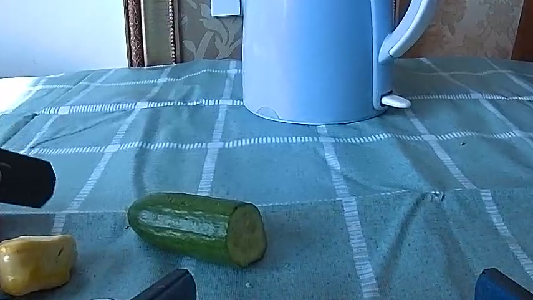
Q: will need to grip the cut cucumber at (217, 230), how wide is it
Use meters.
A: 0.031 m
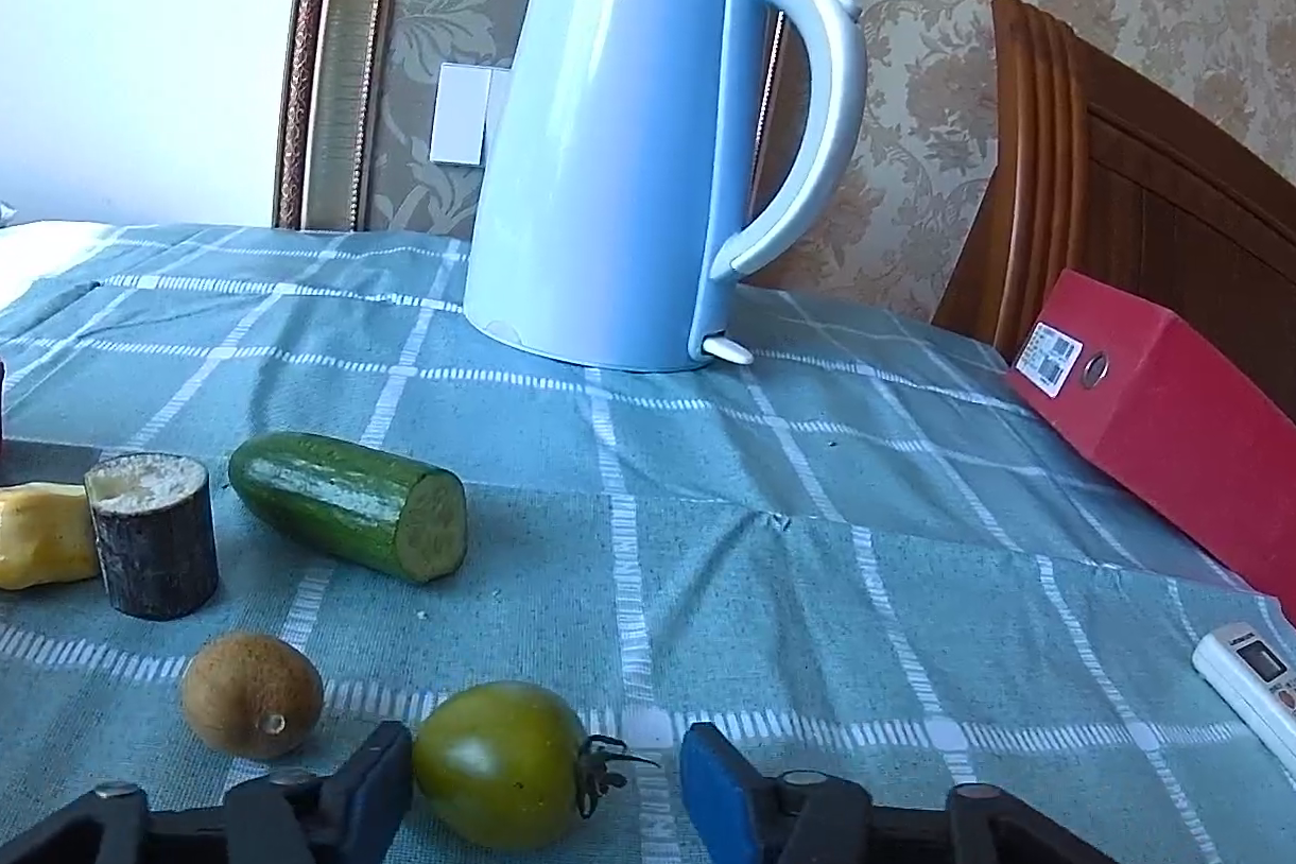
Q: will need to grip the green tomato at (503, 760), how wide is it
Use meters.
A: 0.035 m
